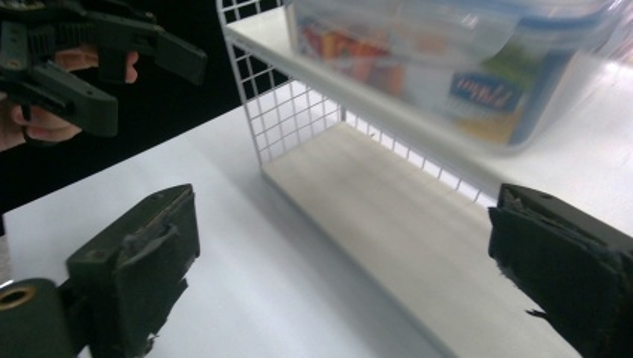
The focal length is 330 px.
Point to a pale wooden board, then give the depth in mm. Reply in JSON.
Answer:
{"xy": [388, 217], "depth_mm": 370}

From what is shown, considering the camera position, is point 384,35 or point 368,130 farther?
point 368,130

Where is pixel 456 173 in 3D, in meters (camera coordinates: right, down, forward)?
(0.073, -0.003, 0.170)

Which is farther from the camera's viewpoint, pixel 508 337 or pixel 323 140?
pixel 323 140

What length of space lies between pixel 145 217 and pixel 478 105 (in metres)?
0.142

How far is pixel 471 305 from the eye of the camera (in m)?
0.291

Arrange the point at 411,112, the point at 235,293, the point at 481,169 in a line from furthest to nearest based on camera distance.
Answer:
the point at 235,293 → the point at 411,112 → the point at 481,169

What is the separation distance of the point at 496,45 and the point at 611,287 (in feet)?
0.322

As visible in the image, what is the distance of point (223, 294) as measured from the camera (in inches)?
13.20

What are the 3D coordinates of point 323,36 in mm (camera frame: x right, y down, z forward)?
(5, -92, 210)

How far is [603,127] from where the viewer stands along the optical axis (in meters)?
0.166

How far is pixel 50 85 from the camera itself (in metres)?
0.166

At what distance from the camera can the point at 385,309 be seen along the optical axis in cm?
31.0

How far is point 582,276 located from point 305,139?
44.1 centimetres

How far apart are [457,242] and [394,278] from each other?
0.080 m

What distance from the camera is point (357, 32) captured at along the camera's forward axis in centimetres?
18.3

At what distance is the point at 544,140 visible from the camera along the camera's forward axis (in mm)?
161

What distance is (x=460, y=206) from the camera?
1.215 ft
